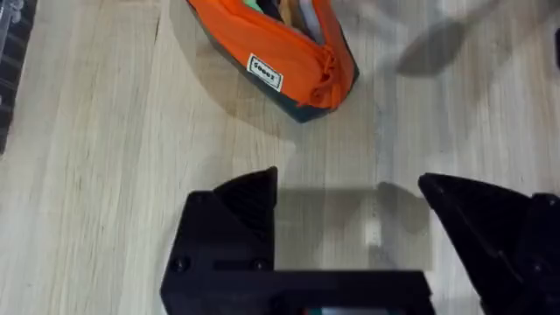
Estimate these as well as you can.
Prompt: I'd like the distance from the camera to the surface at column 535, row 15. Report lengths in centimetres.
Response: The depth is 34.1 cm.

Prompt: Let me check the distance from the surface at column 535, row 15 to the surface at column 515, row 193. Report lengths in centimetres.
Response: That's roughly 28.5 cm.

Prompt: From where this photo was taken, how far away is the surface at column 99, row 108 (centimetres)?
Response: Maybe 33.1 cm.

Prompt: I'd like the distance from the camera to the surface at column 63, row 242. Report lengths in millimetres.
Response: 301 mm from the camera.

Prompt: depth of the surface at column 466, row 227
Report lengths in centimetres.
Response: Maybe 16.2 cm.

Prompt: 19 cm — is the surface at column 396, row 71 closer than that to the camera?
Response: no

